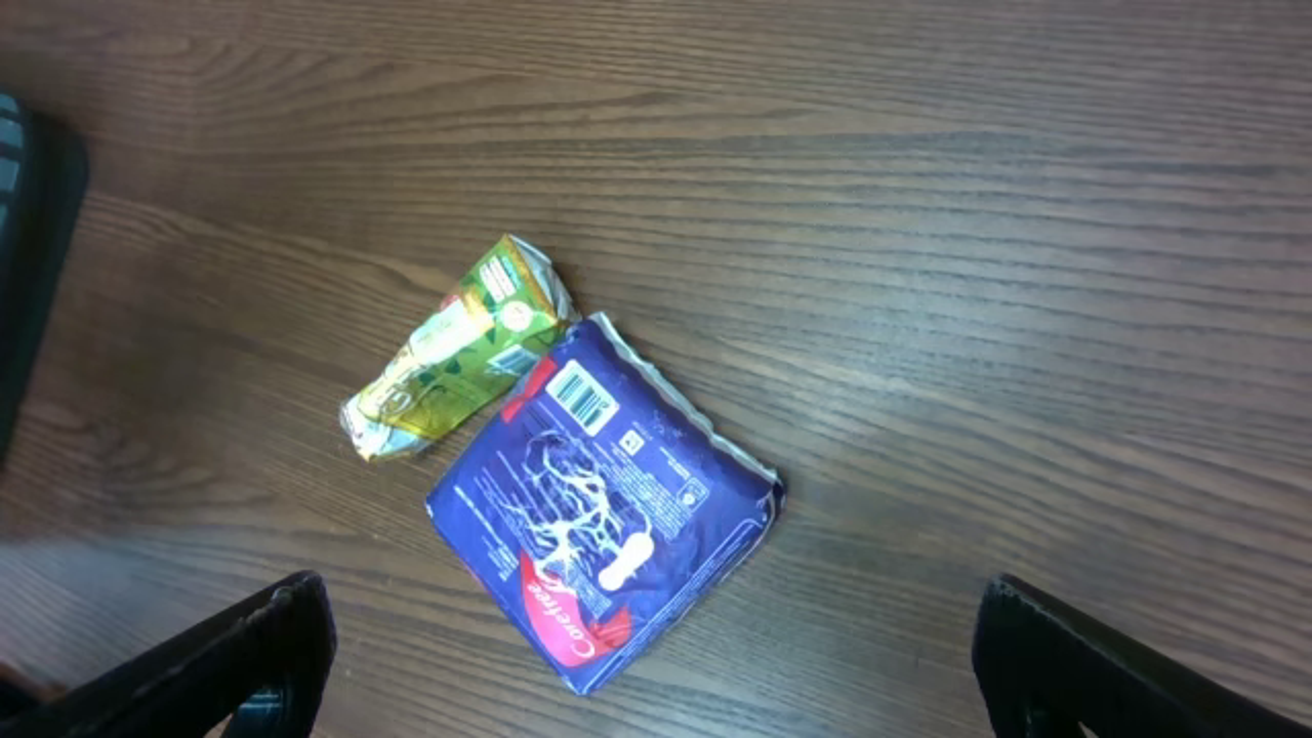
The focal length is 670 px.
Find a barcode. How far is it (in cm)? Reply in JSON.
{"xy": [577, 390], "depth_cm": 29.4}
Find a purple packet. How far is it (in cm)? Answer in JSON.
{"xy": [603, 505], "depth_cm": 28.5}
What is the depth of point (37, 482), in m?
0.495
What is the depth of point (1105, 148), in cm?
28.8
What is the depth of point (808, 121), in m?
0.330
